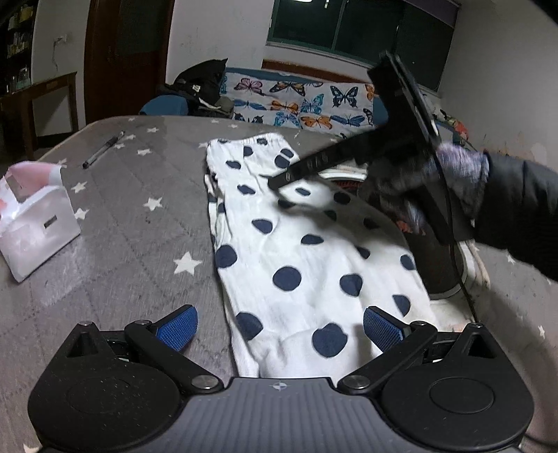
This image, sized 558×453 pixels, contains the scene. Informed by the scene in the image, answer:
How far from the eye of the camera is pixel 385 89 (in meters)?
0.167

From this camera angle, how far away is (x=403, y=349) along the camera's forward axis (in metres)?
0.074

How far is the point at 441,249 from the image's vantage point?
0.956 feet

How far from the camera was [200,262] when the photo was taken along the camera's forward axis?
0.664ft

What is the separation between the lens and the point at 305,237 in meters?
0.227

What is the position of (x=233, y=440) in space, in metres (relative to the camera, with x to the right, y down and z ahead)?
(-0.009, 0.037, 0.039)

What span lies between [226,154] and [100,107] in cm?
242.6

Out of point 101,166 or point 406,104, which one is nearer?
point 406,104

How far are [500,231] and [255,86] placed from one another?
181.6cm

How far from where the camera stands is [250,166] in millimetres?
323

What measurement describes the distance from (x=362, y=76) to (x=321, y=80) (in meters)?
0.675

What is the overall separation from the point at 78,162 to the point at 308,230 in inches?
14.17

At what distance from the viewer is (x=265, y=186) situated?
289mm

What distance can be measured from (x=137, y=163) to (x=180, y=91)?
127.3 centimetres

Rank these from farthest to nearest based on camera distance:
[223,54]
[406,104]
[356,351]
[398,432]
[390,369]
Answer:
[223,54]
[406,104]
[356,351]
[390,369]
[398,432]

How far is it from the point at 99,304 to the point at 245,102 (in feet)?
5.747

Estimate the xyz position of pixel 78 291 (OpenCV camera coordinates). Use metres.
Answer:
(-0.156, 0.036, 0.153)

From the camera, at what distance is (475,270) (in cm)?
26.8

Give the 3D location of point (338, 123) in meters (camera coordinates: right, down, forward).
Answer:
(0.419, -0.883, 1.714)

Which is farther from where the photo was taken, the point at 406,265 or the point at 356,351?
the point at 406,265

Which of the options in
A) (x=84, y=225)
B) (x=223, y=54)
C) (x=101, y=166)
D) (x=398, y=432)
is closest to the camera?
(x=398, y=432)

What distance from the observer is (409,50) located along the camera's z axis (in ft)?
6.679

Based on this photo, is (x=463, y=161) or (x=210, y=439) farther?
(x=463, y=161)
